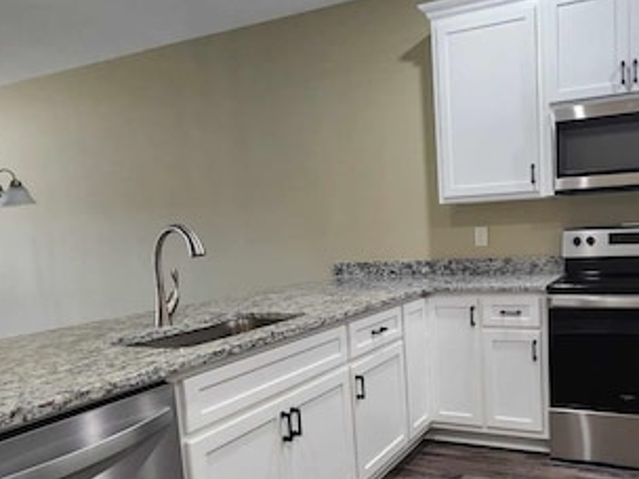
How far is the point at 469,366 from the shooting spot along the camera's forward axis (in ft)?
9.88

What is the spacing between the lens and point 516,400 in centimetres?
288

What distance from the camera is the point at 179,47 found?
4.73 m

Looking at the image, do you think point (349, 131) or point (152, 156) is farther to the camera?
point (152, 156)

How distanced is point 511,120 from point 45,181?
4.28 m

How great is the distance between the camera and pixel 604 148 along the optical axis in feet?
9.10

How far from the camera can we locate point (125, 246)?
5.25m

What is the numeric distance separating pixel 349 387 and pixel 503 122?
1.64 meters

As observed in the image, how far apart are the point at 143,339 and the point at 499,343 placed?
68.7 inches

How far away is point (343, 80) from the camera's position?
3926 mm

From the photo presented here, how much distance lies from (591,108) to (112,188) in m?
3.88

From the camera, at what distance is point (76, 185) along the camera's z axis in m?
5.48

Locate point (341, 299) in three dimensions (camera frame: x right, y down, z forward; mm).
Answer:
(118, 286, 2737)

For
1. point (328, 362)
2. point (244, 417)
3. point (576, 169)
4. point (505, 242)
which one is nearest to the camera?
point (244, 417)

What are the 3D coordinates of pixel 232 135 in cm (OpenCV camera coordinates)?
(-59, -73, 449)

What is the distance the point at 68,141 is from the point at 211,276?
6.08 feet

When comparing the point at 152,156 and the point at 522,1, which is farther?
the point at 152,156

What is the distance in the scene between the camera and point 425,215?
3.65 m

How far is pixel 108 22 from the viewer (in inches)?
169

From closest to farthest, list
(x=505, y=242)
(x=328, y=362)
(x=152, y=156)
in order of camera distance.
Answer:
(x=328, y=362), (x=505, y=242), (x=152, y=156)

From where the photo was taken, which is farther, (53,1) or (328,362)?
(53,1)

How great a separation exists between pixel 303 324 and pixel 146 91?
3393 mm

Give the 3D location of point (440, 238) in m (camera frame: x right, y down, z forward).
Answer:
(0.77, 0.00, 3.61)
